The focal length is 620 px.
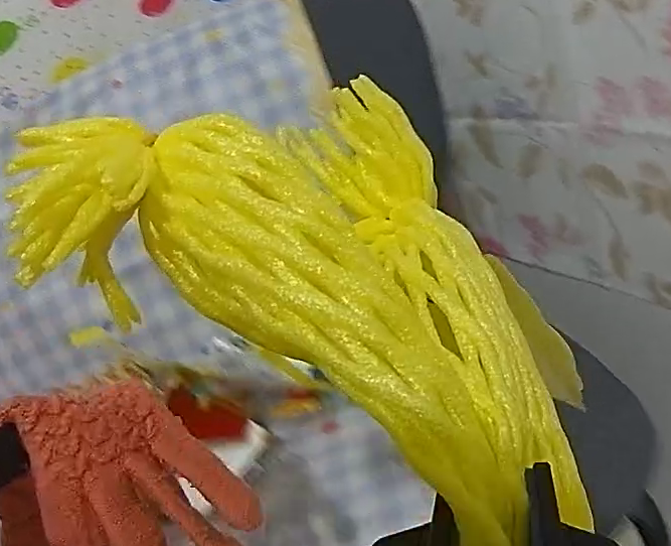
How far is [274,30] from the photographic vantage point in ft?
1.983

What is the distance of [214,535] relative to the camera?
8.66 inches

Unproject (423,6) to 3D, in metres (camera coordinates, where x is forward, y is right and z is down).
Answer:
(0.713, 0.092, -0.330)

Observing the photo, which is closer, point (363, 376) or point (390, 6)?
point (363, 376)

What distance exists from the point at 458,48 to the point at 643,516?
0.554 metres

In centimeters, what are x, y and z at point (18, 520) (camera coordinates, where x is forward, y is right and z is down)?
(20.8, -13.1, 9.0)

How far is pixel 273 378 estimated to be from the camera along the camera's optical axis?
1.753 feet

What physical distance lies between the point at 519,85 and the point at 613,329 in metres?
0.296

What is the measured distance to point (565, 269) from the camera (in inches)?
26.94

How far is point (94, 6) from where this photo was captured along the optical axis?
751 millimetres

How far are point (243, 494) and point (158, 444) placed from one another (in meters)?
0.040

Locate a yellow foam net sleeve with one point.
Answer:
(344,270)

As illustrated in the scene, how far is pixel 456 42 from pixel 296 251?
0.661 meters

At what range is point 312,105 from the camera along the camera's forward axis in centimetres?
60.4

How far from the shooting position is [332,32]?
60.3 centimetres

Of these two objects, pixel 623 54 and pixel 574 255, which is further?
pixel 574 255

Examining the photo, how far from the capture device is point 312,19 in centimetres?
60.4

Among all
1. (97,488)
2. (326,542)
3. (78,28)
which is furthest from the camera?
(78,28)
